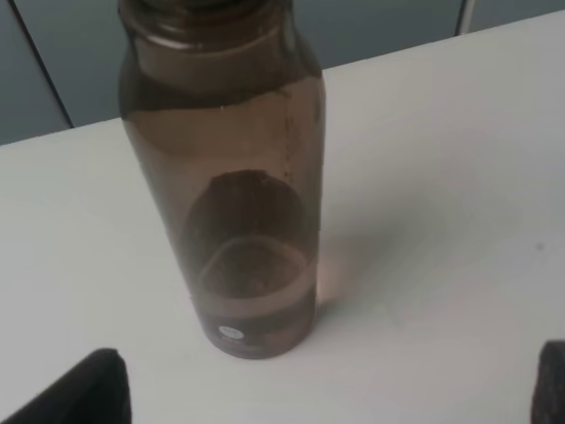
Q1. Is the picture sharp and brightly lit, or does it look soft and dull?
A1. It looks a little soft, with muted, fairly even lighting.

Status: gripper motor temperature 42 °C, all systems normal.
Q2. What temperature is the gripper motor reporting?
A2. 42 °C

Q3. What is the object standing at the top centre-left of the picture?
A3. A translucent brown bottle

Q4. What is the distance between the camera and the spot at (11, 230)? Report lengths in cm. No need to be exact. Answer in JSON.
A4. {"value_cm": 35}

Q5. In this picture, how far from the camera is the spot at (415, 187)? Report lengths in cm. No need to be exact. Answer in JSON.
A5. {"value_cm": 37}

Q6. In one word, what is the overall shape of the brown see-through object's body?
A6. Cylindrical

